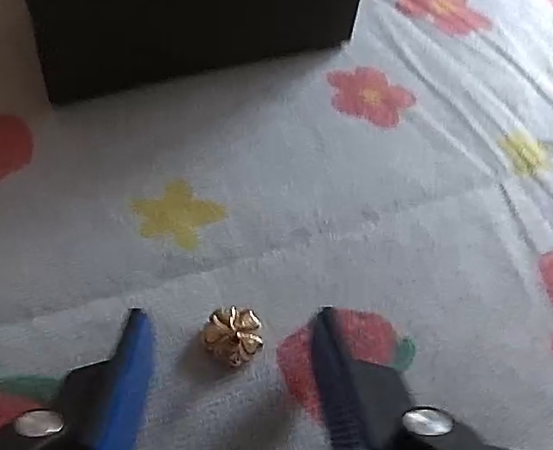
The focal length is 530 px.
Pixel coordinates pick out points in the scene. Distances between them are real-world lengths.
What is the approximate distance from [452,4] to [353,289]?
0.19 metres

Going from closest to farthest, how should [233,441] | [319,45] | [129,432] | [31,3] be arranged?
[129,432] < [233,441] < [31,3] < [319,45]

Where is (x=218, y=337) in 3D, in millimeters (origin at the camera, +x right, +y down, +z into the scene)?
(-14, 28, 129)

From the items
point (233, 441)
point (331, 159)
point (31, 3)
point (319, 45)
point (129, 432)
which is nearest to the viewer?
point (129, 432)

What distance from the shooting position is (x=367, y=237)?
0.16 meters

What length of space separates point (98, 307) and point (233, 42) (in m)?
0.11

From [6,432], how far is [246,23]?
6.24 inches

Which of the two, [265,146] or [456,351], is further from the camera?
[265,146]

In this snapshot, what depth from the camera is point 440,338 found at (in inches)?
5.51

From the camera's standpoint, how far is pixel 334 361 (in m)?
0.10

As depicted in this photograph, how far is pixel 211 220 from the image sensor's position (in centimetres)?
15.5

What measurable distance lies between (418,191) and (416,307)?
4.4 centimetres

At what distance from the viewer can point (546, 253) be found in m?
0.16

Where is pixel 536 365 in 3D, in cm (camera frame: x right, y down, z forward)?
(7.6, 4.2, 13.8)

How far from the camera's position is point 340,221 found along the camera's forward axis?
0.16 metres

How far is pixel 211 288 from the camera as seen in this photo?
14.2 centimetres

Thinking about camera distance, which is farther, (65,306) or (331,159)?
(331,159)

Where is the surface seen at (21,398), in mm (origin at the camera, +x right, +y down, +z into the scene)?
(-62, 44, 115)

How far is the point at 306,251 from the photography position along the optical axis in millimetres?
153

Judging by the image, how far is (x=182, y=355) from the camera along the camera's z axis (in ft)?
0.42

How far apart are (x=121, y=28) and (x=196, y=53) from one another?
0.03 meters

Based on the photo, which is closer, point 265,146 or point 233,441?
point 233,441

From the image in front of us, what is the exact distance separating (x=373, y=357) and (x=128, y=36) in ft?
0.42
